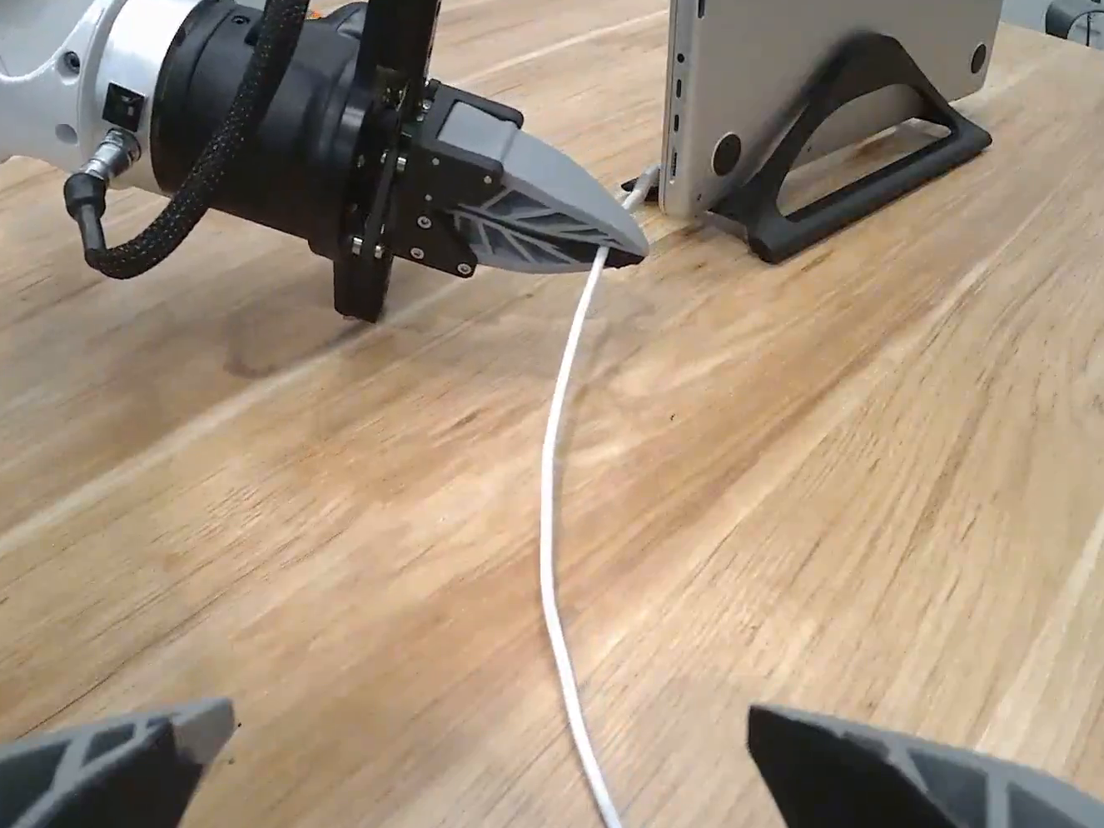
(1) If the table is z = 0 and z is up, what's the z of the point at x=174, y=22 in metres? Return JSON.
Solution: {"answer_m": 0.128}
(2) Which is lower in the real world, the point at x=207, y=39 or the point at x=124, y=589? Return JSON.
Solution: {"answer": "point at x=124, y=589"}
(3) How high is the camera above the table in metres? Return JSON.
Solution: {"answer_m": 0.194}
